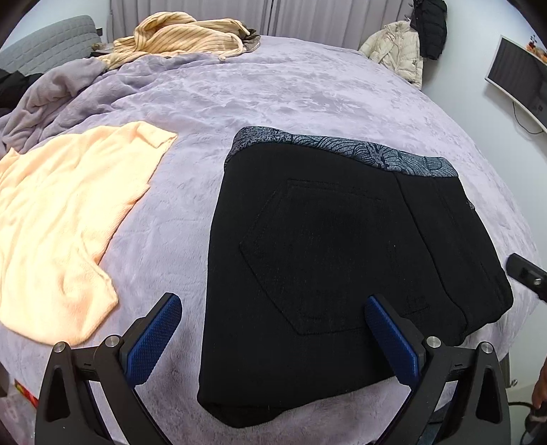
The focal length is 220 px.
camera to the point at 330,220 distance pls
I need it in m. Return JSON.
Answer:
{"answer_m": 0.168}
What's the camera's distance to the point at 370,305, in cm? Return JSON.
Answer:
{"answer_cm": 11.6}
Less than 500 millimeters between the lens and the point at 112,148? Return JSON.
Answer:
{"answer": true}
